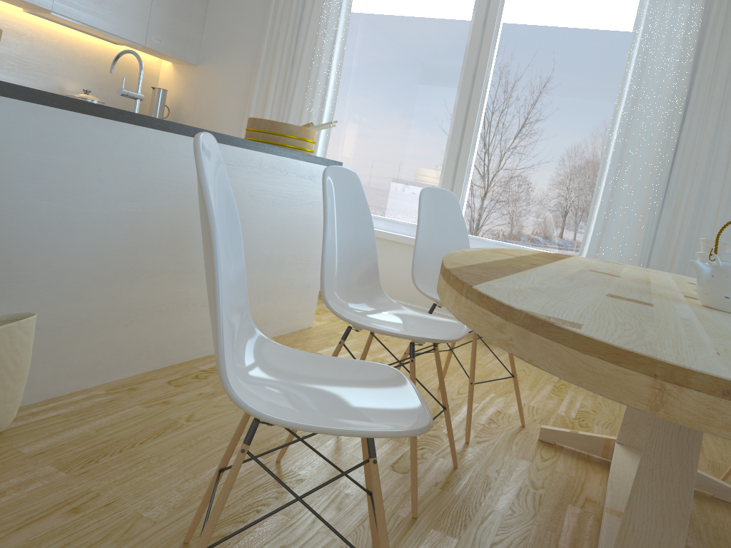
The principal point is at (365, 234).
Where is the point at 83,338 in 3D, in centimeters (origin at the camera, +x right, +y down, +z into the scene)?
(-94, 35, 209)

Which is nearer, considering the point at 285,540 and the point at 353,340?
the point at 285,540

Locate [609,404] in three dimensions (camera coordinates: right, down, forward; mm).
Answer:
(1227, 854, 3171)

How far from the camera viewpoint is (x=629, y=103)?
383cm

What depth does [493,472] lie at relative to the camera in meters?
2.10

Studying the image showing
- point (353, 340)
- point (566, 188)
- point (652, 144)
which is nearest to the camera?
point (353, 340)

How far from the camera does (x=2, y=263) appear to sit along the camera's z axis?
5.82ft

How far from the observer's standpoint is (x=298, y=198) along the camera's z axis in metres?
3.17

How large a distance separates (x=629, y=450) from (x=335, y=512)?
1.19m

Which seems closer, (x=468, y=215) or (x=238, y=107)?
(x=468, y=215)

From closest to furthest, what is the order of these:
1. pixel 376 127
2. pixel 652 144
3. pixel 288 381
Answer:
pixel 288 381
pixel 652 144
pixel 376 127

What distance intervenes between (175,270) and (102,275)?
362mm

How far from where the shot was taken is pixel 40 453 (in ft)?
5.50

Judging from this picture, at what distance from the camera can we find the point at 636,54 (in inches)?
150

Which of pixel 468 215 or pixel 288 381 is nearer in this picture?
pixel 288 381

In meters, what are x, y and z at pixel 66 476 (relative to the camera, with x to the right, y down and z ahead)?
(-0.75, 0.61, 1.59)

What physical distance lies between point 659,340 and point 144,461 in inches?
55.8

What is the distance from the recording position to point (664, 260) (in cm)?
372

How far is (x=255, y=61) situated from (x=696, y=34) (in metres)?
3.10

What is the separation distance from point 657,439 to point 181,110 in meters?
4.84

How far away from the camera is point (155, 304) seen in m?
2.38

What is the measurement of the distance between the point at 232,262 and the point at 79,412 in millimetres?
1043

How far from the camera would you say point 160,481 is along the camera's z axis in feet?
5.41
